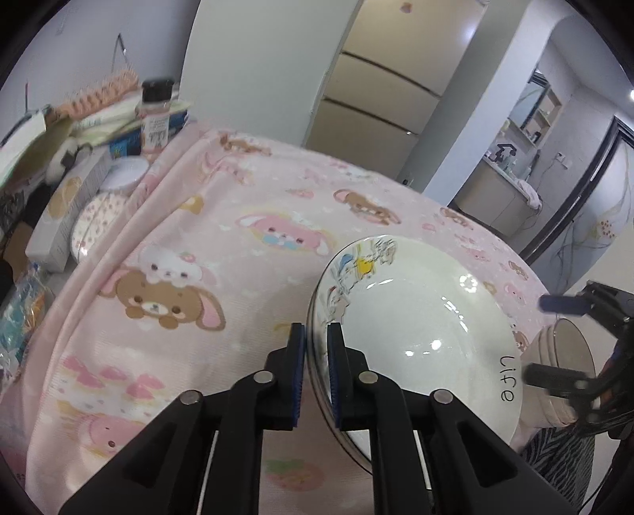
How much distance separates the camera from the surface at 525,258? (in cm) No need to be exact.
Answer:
159
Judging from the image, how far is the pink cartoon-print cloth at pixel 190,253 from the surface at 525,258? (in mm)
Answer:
2433
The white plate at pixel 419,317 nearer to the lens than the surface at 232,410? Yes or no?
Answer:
no
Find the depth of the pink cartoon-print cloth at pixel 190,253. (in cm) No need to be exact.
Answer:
17
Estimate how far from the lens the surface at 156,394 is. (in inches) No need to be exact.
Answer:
4
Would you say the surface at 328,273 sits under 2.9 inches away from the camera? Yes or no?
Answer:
no
